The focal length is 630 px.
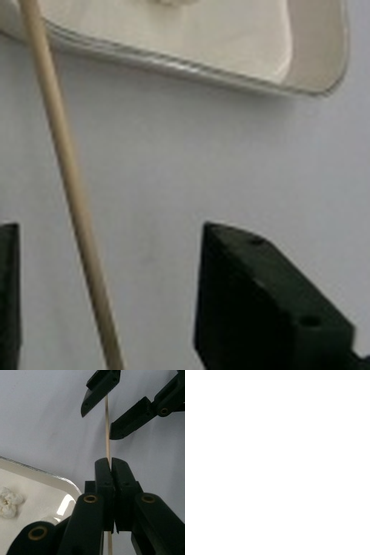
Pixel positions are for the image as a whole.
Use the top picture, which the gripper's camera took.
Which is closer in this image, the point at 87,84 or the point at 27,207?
the point at 27,207

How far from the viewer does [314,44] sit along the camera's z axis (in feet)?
0.755

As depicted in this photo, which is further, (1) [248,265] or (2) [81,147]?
(2) [81,147]

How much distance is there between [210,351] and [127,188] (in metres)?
0.080

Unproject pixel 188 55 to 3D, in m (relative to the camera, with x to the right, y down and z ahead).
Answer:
(0.000, -0.037, 0.189)

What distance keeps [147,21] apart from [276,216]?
78 millimetres

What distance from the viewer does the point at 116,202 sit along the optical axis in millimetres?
161

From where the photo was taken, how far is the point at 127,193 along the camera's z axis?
165 mm

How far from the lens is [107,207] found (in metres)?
0.159

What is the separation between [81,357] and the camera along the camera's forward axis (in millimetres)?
143

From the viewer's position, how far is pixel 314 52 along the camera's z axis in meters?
0.229

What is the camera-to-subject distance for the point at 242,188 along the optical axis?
204 mm

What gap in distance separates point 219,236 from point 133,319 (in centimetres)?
7.5

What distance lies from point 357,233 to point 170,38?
0.112 m

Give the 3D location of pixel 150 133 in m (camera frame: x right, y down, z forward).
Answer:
(-0.010, -0.014, 0.177)

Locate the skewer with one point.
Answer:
[67, 179]

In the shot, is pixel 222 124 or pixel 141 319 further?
pixel 222 124

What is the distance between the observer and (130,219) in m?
0.164
